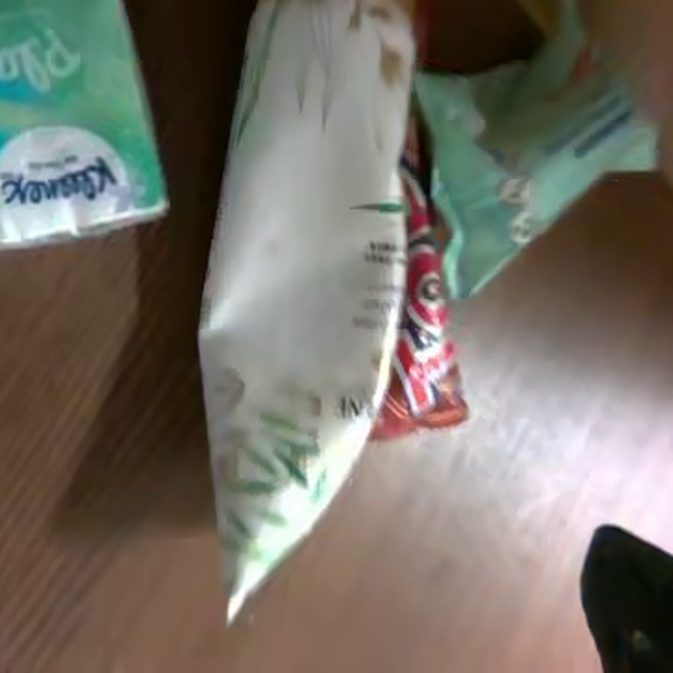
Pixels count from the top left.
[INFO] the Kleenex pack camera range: 15.1 cm.
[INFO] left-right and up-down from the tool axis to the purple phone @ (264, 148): Purple phone not found.
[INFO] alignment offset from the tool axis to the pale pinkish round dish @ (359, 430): Not in the image.
